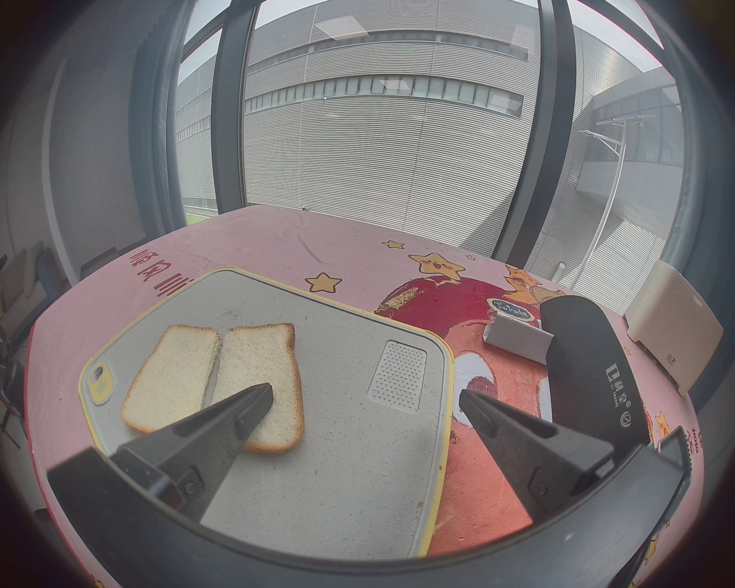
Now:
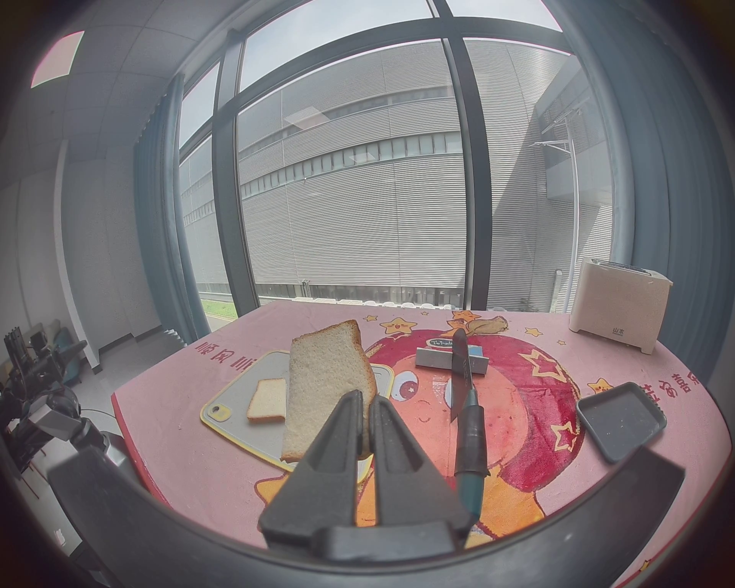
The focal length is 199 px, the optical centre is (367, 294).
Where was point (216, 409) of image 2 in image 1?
[98, 374]
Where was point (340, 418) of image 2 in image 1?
on the gripper
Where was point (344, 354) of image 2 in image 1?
moved
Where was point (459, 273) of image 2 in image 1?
[495, 226]
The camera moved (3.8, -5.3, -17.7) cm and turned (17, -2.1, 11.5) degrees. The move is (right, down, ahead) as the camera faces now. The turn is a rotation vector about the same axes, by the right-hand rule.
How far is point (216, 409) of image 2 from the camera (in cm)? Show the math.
Same point in image 1: (98, 374)
Lens distortion: too large to triangulate
Depth by eye ≈ 22.5 cm
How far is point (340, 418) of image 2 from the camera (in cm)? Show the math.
Same point in image 1: it moves with the camera, so can't triangulate
Depth by eye ≈ 6.8 cm
